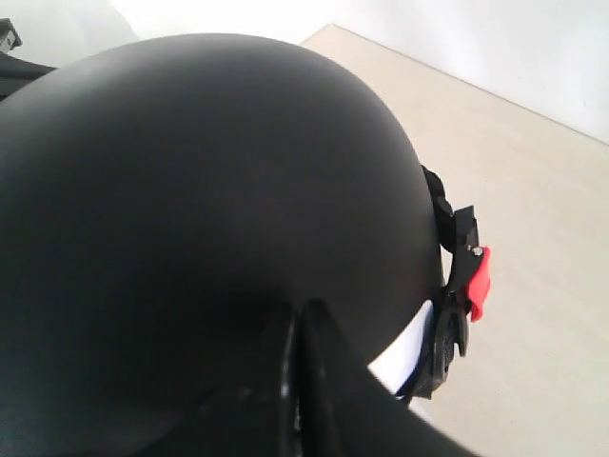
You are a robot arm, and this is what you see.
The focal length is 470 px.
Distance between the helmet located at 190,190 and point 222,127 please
~0.022 m

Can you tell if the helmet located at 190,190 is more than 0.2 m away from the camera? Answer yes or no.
No.

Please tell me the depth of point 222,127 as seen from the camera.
About 0.130 m from the camera.

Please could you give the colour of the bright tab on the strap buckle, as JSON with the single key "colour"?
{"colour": "red"}

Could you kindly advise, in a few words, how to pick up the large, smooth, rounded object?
Grip its rim or strap firmly.

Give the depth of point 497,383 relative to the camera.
Around 0.414 m.

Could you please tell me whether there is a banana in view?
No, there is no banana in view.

